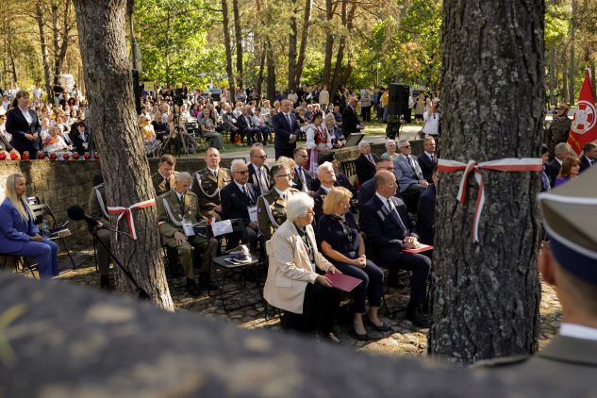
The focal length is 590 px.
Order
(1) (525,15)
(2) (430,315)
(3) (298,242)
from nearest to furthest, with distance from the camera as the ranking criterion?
(1) (525,15)
(2) (430,315)
(3) (298,242)

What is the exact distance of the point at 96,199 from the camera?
7.32 m

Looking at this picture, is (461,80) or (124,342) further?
(461,80)

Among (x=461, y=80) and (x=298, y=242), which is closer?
(x=461, y=80)

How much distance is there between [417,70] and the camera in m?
30.5

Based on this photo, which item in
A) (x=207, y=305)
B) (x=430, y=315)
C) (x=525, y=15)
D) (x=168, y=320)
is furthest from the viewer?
(x=207, y=305)

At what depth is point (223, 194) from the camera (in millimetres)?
7910

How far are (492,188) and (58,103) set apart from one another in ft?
89.4

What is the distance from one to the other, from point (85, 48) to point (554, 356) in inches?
181

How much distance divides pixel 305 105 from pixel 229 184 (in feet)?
57.3

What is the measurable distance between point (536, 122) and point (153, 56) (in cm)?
3249

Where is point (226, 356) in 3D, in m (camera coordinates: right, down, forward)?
(-0.06, 0.14, 0.52)

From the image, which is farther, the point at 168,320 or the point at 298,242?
the point at 298,242

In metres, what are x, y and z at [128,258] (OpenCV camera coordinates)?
(-1.55, 0.55, 5.35)

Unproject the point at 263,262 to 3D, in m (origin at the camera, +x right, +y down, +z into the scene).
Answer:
(-0.44, 0.81, 7.45)

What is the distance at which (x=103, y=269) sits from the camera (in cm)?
710

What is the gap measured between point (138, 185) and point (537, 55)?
3497mm

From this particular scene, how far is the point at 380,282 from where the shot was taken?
19.8ft

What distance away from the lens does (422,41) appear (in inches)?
1213

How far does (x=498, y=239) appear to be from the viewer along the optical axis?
127 inches

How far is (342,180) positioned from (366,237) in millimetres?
2170

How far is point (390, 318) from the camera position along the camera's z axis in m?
6.26

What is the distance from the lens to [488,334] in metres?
3.32
